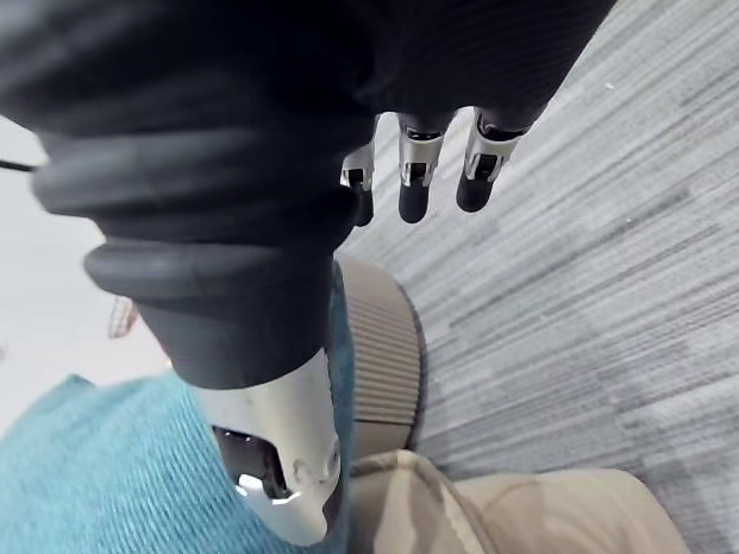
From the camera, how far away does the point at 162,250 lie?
0.052m

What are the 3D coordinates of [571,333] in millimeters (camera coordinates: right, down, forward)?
(286, 80, 515)

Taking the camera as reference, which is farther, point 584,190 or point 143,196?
point 584,190

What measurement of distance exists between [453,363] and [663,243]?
0.341 meters

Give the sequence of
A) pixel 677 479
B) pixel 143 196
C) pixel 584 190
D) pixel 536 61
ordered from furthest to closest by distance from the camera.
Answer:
pixel 584 190, pixel 677 479, pixel 536 61, pixel 143 196

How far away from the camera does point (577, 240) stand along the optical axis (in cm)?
54.2

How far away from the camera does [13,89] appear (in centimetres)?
4.0

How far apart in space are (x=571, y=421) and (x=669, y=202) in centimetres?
31.3

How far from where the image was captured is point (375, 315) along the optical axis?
681 mm

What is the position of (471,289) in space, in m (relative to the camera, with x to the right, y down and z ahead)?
(0.181, 0.023, 0.644)

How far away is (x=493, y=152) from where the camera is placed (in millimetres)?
148

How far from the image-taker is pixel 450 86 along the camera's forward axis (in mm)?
70

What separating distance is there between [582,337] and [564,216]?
7.24 inches

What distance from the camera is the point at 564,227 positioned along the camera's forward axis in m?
0.559

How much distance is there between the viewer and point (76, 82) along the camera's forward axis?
0.039 m

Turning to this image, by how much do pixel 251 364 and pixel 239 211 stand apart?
0.027 metres

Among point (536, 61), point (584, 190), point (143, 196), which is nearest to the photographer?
point (143, 196)

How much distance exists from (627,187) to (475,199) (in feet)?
1.508

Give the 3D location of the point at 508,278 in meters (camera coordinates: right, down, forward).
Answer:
(0.230, 0.003, 0.603)

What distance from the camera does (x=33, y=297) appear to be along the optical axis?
2.814ft

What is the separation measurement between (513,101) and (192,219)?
71 mm

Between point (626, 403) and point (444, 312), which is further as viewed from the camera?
point (444, 312)
